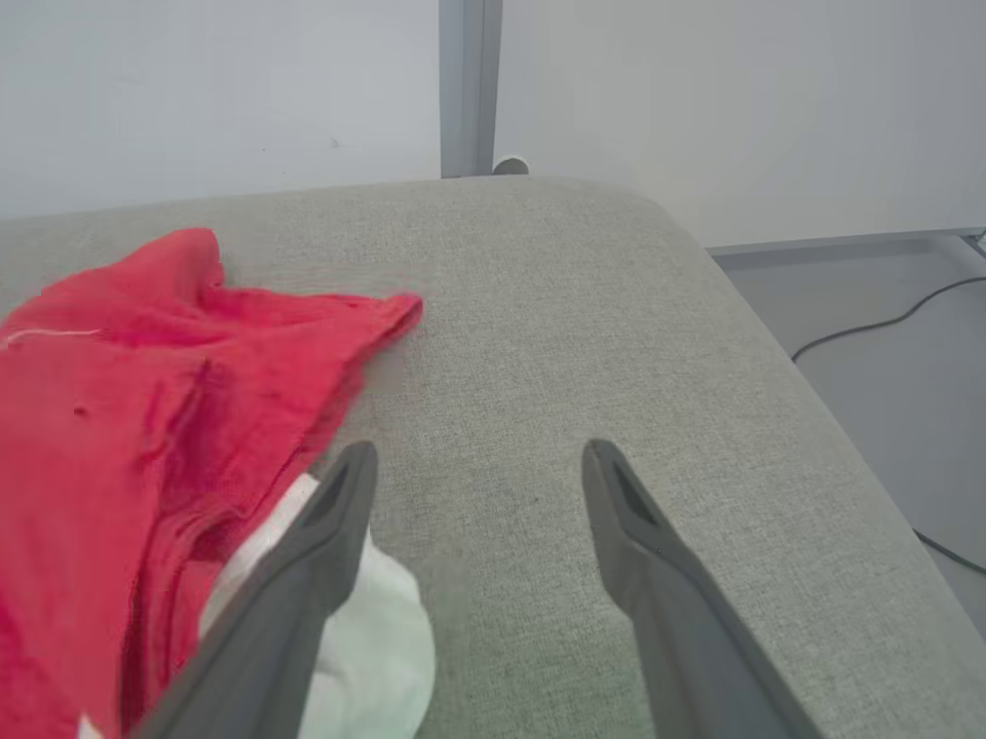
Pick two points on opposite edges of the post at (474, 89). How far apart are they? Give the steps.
True size: about 5.5 cm
Edge pixels: (439, 89), (497, 89)
Size in the image = 497 - 439 = 58 px
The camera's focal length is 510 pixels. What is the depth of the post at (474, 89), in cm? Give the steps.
Distance = focal length * true size / size in the image = 510 * 5.5 / 58 = 48.4 cm
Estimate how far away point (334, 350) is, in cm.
20.3
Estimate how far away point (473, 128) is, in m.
0.48
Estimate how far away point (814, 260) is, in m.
0.78
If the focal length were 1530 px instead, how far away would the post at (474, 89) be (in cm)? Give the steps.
Distance = focal length * true size / size in the image = 1530 * 5.5 / 58 = 145.1 cm
